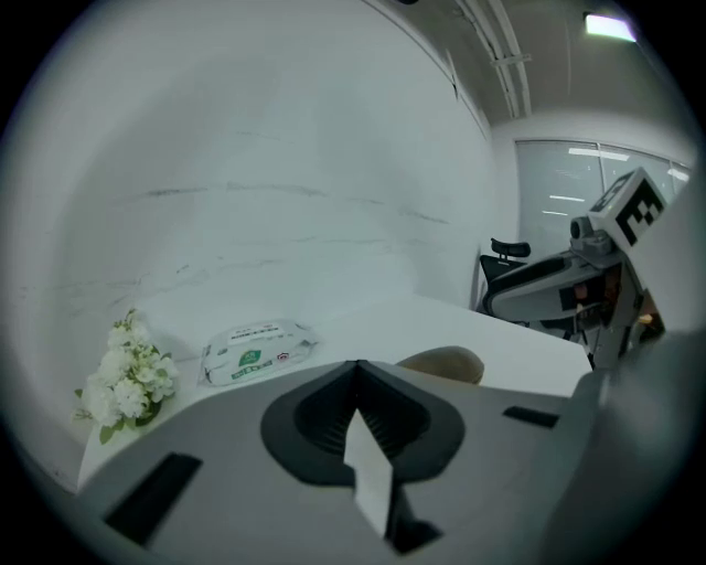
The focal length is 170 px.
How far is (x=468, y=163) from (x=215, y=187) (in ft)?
3.92

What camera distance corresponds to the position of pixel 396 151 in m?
0.41

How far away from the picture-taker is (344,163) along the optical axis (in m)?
0.33

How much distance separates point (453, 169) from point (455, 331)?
0.77m

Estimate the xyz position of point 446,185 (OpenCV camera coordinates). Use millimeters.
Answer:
(412, -428, 617)

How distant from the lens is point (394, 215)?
1.509 feet

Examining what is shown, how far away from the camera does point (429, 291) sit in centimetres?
69.5

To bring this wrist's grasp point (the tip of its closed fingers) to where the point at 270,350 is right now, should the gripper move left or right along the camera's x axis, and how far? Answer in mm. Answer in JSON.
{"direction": "left", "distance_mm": 135}

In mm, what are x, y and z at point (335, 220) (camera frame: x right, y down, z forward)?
(-37, -139, 353)

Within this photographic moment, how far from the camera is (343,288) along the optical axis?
1.356ft

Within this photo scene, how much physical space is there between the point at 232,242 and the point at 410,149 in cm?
57.4

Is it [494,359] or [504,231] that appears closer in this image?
[494,359]

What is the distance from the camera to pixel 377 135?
0.36m

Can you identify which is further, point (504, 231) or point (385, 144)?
point (504, 231)

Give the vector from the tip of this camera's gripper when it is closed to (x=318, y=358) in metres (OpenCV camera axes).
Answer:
(-0.071, 0.085, 0.178)

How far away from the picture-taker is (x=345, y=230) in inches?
14.77

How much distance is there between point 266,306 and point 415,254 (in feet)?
1.62

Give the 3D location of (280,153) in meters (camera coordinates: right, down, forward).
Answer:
(-0.131, -0.237, 0.246)

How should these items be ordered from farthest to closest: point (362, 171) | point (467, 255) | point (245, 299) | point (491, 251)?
point (491, 251) → point (467, 255) → point (362, 171) → point (245, 299)

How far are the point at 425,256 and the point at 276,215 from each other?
53.8 cm

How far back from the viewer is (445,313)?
452 millimetres

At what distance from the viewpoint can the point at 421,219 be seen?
54.6cm

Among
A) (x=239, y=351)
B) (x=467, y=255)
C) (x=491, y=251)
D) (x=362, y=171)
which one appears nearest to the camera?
(x=239, y=351)

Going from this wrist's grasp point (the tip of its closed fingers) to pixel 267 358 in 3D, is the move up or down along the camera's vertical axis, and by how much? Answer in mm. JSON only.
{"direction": "down", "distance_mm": 63}

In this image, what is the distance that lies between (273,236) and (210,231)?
108 mm

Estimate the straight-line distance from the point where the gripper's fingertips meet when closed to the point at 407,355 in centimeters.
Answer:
22.5

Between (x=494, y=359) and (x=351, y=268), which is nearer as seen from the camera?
(x=494, y=359)
